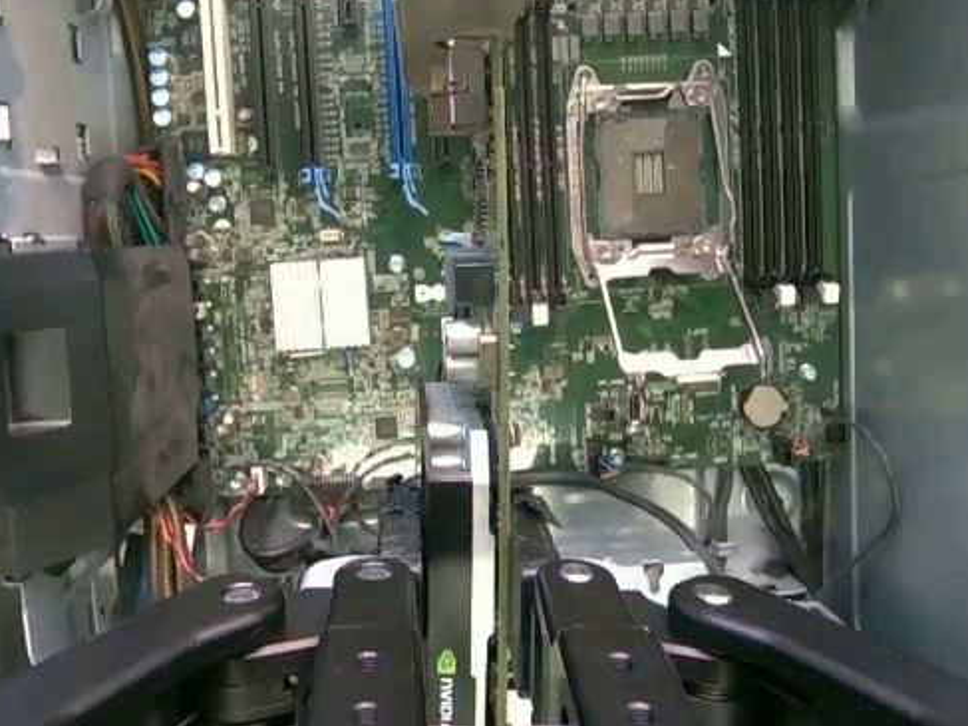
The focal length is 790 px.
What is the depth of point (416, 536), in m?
0.130
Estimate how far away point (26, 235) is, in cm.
25.5
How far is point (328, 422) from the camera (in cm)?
37.4
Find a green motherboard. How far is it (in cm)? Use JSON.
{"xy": [326, 203], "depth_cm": 36.7}
